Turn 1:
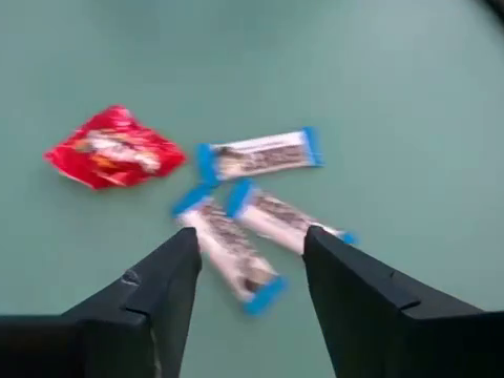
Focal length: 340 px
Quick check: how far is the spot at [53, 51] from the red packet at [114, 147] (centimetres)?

10.8 centimeters.

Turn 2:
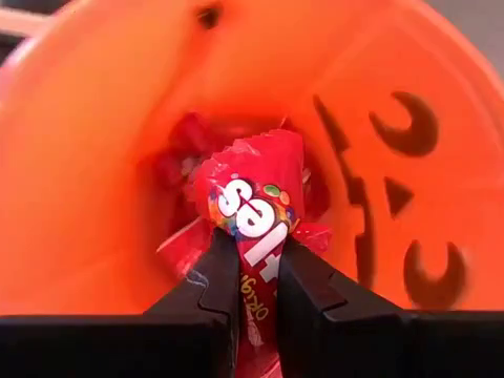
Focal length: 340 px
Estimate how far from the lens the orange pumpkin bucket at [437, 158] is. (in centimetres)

14.8 centimeters.

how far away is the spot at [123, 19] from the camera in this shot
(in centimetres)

10.7 centimeters.

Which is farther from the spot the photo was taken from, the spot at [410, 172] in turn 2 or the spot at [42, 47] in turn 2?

The spot at [410, 172] in turn 2.

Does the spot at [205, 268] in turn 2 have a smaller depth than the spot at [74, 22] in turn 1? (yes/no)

Yes.

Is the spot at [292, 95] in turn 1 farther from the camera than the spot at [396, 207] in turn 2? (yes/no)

Yes.

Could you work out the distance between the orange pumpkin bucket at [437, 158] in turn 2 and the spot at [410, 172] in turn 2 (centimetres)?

1.6 centimeters.

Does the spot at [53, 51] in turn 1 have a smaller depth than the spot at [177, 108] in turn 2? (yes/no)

No.

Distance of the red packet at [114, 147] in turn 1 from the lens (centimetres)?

23.7 centimeters.

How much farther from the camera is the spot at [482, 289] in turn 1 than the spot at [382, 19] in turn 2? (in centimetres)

15.2 centimeters.

